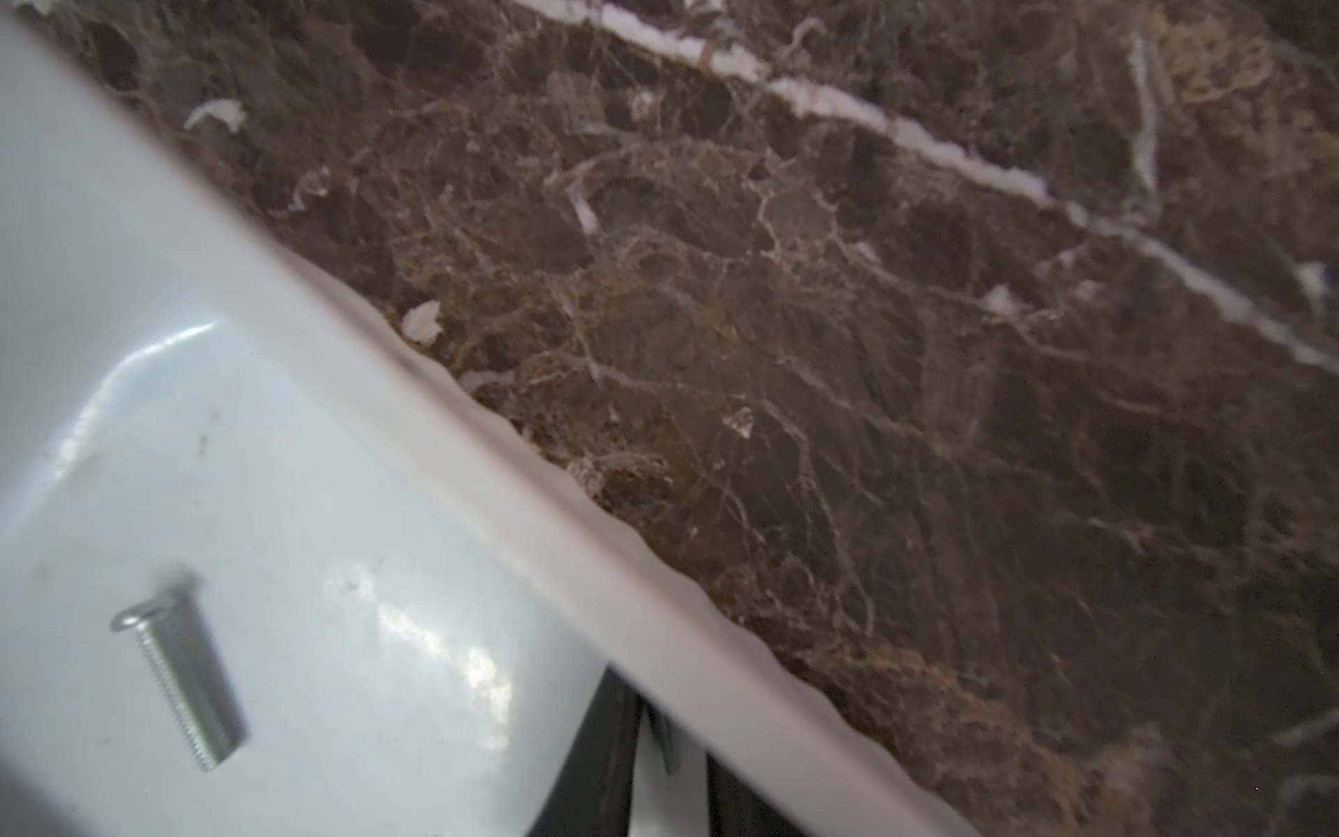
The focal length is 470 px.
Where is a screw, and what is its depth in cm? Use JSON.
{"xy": [155, 617], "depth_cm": 9.5}
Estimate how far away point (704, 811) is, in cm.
9.7
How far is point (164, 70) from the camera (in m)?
0.101
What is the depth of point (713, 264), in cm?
10.3
